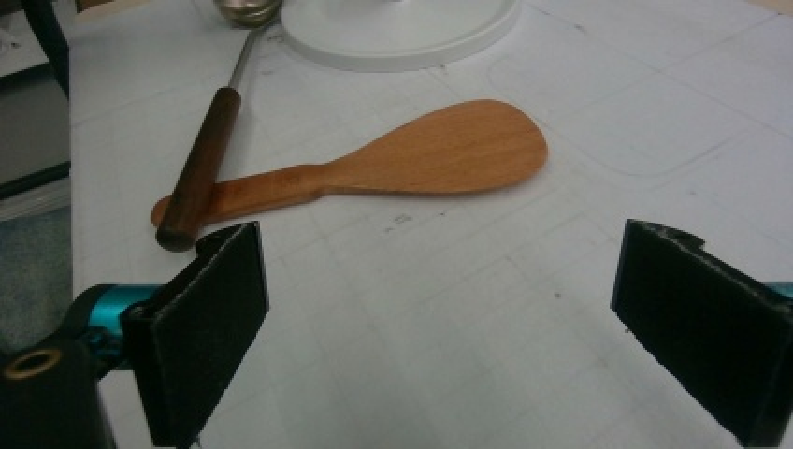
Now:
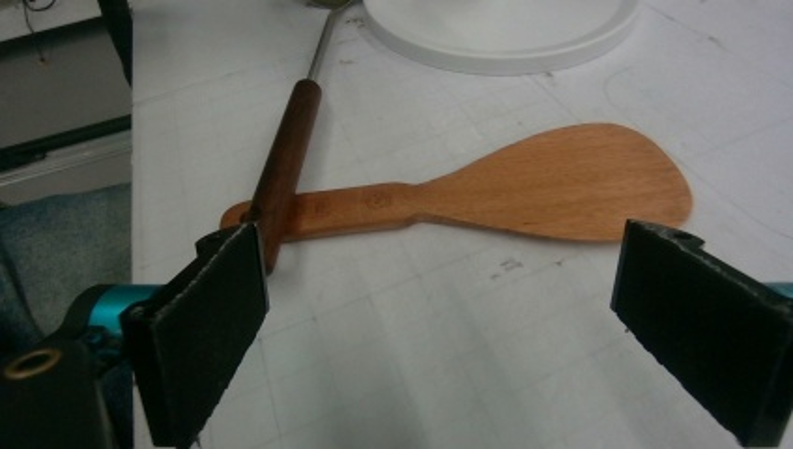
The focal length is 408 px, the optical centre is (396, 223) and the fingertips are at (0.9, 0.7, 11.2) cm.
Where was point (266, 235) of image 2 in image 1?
[186, 213]
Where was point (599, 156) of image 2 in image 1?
[476, 125]
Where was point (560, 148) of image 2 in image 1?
[445, 123]
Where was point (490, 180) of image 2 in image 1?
[386, 154]
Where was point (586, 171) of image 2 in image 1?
[465, 138]
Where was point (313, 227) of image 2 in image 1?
[232, 207]
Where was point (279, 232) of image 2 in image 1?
[199, 212]
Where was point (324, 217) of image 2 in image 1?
[242, 198]
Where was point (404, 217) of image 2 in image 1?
[311, 191]
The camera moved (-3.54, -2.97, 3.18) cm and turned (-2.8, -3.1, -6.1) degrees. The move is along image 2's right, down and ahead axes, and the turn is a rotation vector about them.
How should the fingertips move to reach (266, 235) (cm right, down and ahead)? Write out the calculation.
In image 1: (186, 213)
Lens distortion: small
Corrected for the turn = (186, 213) rotated by (2.8, 3.1, 6.1) degrees = (216, 173)
Parallax in y = 173 - 235 = -62 px
Pixels from centre = 173 - 223 = -50 px
Depth = (focal length * move down - pixels from centre * move ahead) / parallax = (408 * (-2.97) - (-50) * 3.18) / (-62) = (-1211.76 - (-159)) / (-62) = -1052.76 / (-62) = 17.0 cm
Right of the camera = (x - centre x) * depth / focal length = (266 - 396) * 17.0 / 408 = -5.4 cm
Down from the camera = (y - centre y) * depth / focal length = (235 - 223) * 17.0 / 408 = 0.5 cm
From the fingertips = (right, down, depth) - fingertips = (-5.4, 0.5, 17.0) - (0.9, 0.7, 11.2) = (-6.3, -0.2, 5.8) cm
Would closing now pinch that exact spot? no
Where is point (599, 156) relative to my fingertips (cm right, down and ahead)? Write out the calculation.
In image 1: (476, 125)
Lens distortion: small
Corrected for the turn = (476, 125) rotated by (2.8, 3.1, 6.1) degrees = (512, 113)
Parallax in x = 512 - 599 = -87 px
Pixels from centre = 512 - 396 = 116 px
Depth = (focal length * move right - pixels from centre * move ahead) / parallax = (408 * (-3.54) - 116 * 3.18) / (-87) = (-1444.32 - 368.88) / (-87) = -1813.2 / (-87) = 20.8 cm
Right of the camera = (x - centre x) * depth / focal length = (599 - 396) * 20.8 / 408 = 10.3 cm
Down from the camera = (y - centre y) * depth / focal length = (156 - 223) * 20.8 / 408 = -3.4 cm
From the fingertips = (right, down, depth) - fingertips = (10.3, -3.4, 20.8) - (0.9, 0.7, 11.2) = (9.4, -4.1, 9.6) cm
Would closing now pinch that exact spot? no
